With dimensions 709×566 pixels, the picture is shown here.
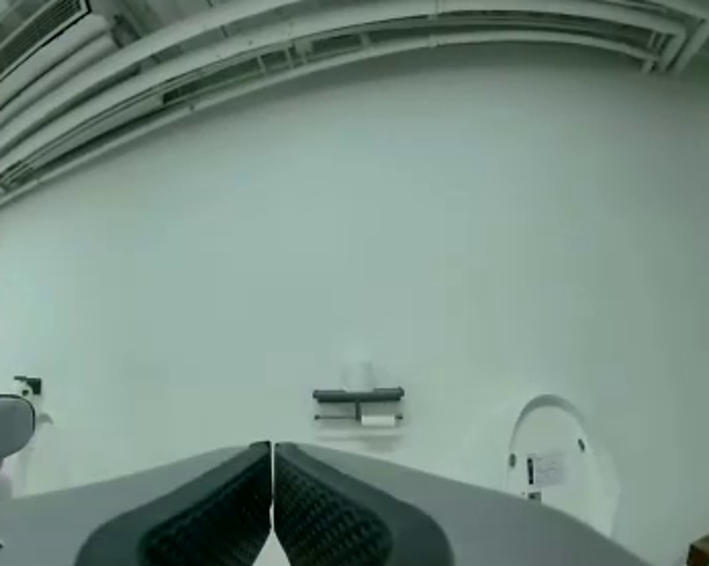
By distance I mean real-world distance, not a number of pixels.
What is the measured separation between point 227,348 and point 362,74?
1527 millimetres

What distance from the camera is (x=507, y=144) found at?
1330 millimetres

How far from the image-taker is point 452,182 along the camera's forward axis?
129.2 centimetres

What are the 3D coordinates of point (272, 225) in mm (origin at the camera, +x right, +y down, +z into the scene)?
(-347, -252, 1293)

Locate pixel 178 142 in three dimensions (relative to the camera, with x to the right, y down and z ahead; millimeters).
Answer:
(-963, -830, 1476)

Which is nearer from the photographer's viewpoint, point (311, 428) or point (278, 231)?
point (311, 428)

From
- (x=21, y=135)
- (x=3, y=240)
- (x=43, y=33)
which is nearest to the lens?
(x=43, y=33)

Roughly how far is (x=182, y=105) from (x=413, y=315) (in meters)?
1.644

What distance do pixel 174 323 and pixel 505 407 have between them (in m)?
1.371

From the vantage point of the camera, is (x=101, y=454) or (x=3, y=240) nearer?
(x=101, y=454)

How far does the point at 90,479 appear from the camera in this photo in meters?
1.009

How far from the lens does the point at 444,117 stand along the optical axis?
1.382 metres

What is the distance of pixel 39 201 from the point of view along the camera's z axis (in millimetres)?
1510

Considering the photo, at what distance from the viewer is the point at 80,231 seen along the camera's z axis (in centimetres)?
138.4

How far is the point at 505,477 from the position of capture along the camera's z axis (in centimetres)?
96.2

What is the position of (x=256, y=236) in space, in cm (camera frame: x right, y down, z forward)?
(-41.9, -20.8, 128.4)

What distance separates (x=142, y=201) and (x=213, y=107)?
2.289 feet

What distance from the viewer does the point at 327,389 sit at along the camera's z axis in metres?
1.102

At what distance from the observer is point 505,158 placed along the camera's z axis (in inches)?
51.63

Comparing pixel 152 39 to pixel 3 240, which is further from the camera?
pixel 3 240

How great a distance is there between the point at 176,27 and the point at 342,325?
1506 mm

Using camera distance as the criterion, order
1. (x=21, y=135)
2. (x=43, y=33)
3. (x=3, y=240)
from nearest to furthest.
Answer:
1. (x=43, y=33)
2. (x=21, y=135)
3. (x=3, y=240)

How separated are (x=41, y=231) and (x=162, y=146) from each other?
3.740 ft
